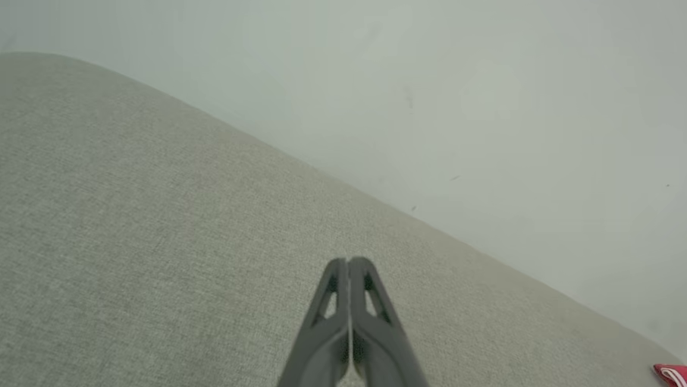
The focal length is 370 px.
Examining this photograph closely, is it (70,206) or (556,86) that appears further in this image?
(556,86)

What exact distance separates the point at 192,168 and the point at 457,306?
0.826 ft

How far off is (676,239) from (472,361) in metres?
0.832

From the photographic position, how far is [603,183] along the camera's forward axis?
2.400 ft

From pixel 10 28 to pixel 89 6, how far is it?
0.148 metres

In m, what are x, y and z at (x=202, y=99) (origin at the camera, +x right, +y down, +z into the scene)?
(-0.243, -0.161, 0.660)

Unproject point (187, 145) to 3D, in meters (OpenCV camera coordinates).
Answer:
(-0.136, -0.042, 0.330)

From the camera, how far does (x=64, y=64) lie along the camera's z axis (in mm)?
370

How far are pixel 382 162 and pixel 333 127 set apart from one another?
11.3cm

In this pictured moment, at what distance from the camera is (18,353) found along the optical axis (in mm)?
140

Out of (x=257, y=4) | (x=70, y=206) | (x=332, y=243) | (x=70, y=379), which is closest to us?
(x=70, y=379)

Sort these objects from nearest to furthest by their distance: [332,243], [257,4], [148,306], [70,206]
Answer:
[148,306] < [70,206] < [332,243] < [257,4]

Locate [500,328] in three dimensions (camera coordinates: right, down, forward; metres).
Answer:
(0.142, 0.121, 0.321)

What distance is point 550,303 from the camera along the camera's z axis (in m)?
0.444

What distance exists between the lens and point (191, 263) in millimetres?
217

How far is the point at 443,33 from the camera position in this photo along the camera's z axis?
0.617m

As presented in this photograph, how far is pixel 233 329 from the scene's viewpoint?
0.632ft

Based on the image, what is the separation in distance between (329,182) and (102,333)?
0.291m

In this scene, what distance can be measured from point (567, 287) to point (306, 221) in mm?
807

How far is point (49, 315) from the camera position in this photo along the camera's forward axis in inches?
6.18

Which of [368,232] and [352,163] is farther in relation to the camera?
[352,163]

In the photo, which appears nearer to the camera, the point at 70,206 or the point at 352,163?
the point at 70,206

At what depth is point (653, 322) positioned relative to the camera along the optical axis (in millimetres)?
909
